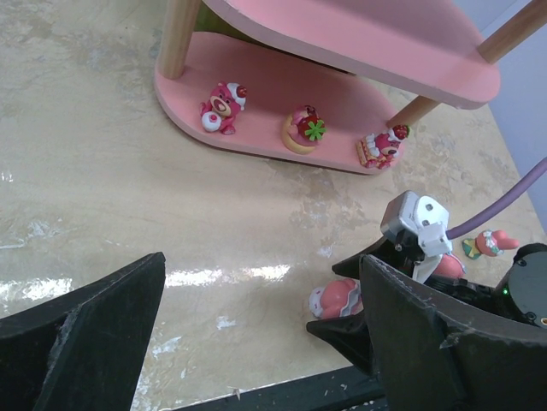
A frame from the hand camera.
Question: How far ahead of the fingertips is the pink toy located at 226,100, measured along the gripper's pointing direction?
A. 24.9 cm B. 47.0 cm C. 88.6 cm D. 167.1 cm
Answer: A

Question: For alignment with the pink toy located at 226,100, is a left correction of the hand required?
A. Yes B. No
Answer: A

